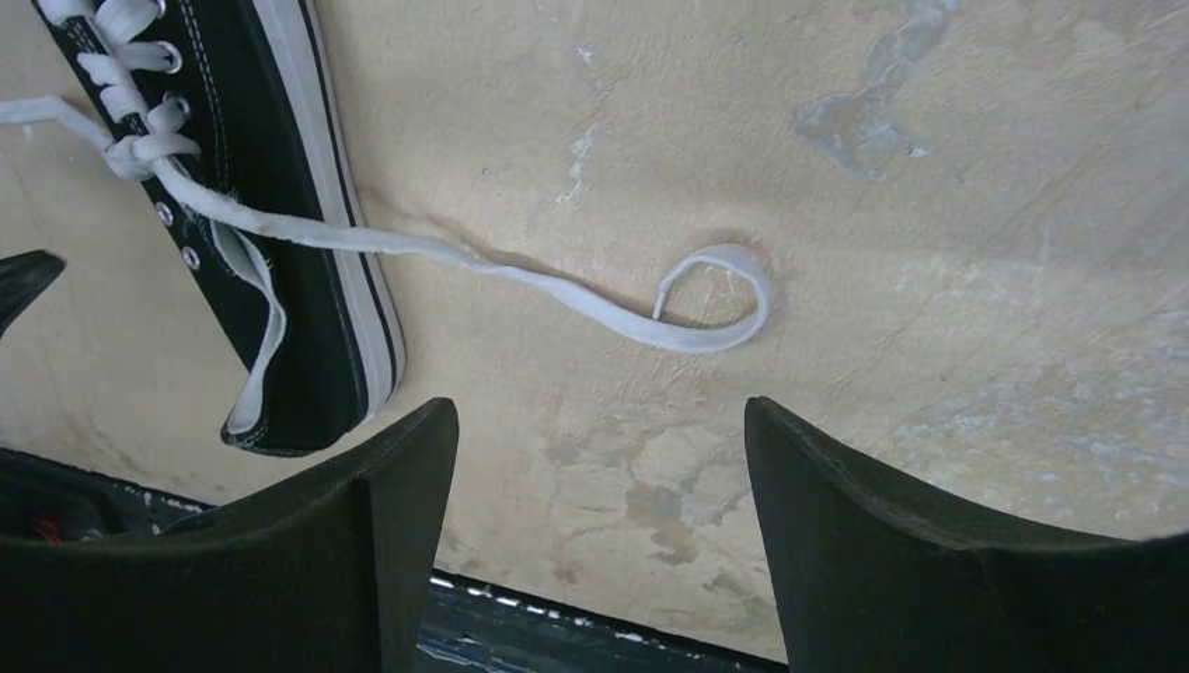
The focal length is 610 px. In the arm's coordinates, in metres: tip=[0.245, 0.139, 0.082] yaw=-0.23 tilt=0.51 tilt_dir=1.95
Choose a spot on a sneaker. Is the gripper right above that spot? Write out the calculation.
Sneaker: at (204, 76)
Spot straight below the gripper: (666, 295)
Gap right in the image ≈ -0.145 m
Gap up in the image ≈ 0.070 m
Image right, in the arm's axes = (cos(yaw), sin(yaw)) = (cos(-0.23), sin(-0.23)) = (0.974, -0.228)
Image up, in the arm's axes = (-sin(yaw), cos(yaw)) = (0.228, 0.974)
Move = gap right × image right + gap up × image up = -0.145 × (0.974, -0.228) + 0.070 × (0.228, 0.974) = (-0.125, 0.101) m
Goal = tip + move = (0.245, 0.139) + (-0.125, 0.101) = (0.120, 0.240) m
Distance to move = √((-0.125)² + 0.101²) = 0.161 m
Lined up (within 0.02 m)? 0.161 ≥ 0.02, so no
